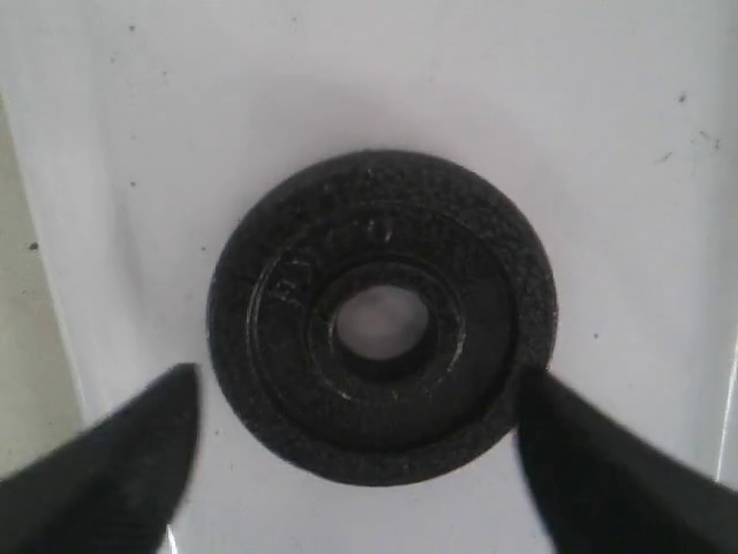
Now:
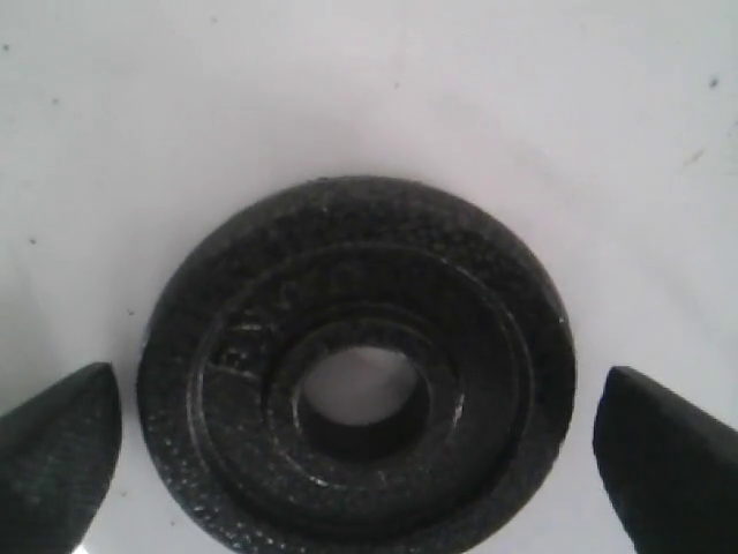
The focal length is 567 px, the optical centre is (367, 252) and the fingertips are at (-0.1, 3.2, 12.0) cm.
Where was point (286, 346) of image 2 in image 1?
[327, 281]
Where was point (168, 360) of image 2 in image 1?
[237, 283]
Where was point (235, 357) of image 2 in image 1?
[287, 287]
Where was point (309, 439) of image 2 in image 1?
[339, 358]
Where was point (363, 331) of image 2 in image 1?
[389, 274]
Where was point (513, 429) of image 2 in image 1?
[502, 367]
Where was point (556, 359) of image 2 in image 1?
[541, 308]
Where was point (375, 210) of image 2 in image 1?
[408, 175]
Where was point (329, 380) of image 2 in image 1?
[356, 318]
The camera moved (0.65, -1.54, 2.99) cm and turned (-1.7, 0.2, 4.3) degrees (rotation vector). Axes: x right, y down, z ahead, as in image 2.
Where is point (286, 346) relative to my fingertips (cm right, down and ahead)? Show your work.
Match in image 1: (327, 281)
Lens distortion: small
Corrected for the turn = (327, 281) rotated by (1.7, -0.2, -4.3) degrees = (327, 267)
Shift in y = 267 - 346 = -79 px
Pixels from centre = 267 - 252 = 15 px
Depth = (focal length · move down - pixels from centre · move ahead) / shift = (567 · (-1.54) - 15 · 2.99) / (-79) = (-873.18 - 44.85) / (-79) = -918.03 / (-79) = 11.6 cm
Right of the camera = (x - centre x) · depth / focal length = (286 - 367) · 11.6 / 567 = -1.7 cm
Down from the camera = (y - centre y) · depth / focal length = (346 - 252) · 11.6 / 567 = 1.9 cm
From the fingertips = (right, down, depth) - fingertips = (-1.7, 1.9, 11.6) - (-0.1, 3.2, 12.0) = (-1.6, -1.3, -0.4) cm
Between the fingers? maybe
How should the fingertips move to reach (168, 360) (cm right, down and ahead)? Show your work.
Match in image 1: (237, 283)
Lens distortion: small
Corrected for the turn = (237, 283) rotated by (1.7, -0.2, -4.3) degrees = (237, 276)
Shift in y = 276 - 360 = -84 px
Pixels from centre = 276 - 252 = 24 px
Depth = (focal length · move down - pixels from centre · move ahead) / shift = (567 · (-1.54) - 24 · 2.99) / (-84) = (-873.18 - 71.76) / (-84) = -944.94 / (-84) = 11.2 cm
Right of the camera = (x - centre x) · depth / focal length = (168 - 367) · 11.2 / 567 = -3.9 cm
Down from the camera = (y - centre y) · depth / focal length = (360 - 252) · 11.2 / 567 = 2.1 cm
From the fingertips = (right, down, depth) - fingertips = (-3.9, 2.1, 11.2) - (-0.1, 3.2, 12.0) = (-3.8, -1.1, -0.8) cm
Between the fingers? maybe
